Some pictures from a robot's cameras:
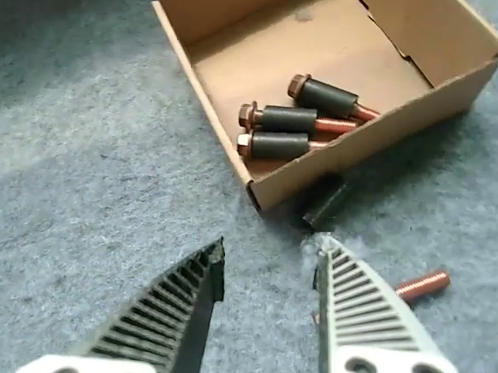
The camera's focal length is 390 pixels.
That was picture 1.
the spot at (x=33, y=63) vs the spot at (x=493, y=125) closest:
The spot at (x=493, y=125)
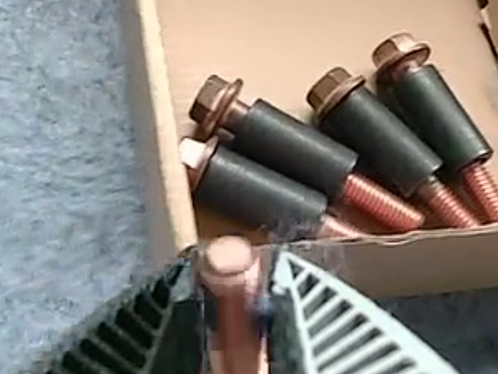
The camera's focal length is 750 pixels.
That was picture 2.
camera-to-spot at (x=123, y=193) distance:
21.6 cm
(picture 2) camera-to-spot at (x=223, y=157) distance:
20.4 cm
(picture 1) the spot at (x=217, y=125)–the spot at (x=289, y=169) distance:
4.7 cm
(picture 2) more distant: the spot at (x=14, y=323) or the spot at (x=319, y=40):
The spot at (x=319, y=40)
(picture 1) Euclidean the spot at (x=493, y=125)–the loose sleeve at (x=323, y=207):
11.5 cm
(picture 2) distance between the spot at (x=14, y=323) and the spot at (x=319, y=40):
13.3 cm
